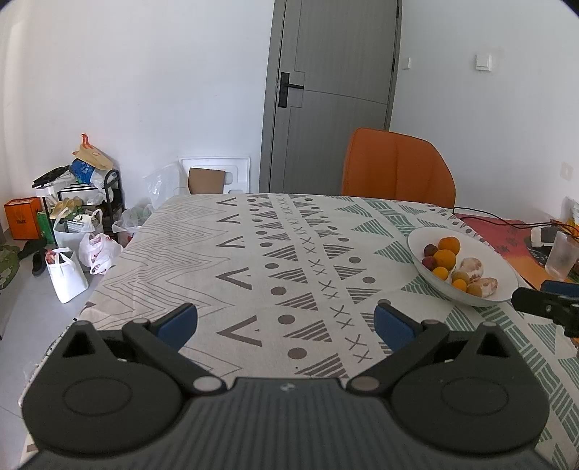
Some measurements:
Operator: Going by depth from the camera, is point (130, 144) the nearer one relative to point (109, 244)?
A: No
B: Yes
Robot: A
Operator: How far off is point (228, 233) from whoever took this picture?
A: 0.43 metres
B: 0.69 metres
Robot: A
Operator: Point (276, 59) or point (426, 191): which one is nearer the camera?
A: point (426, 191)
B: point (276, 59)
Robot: A
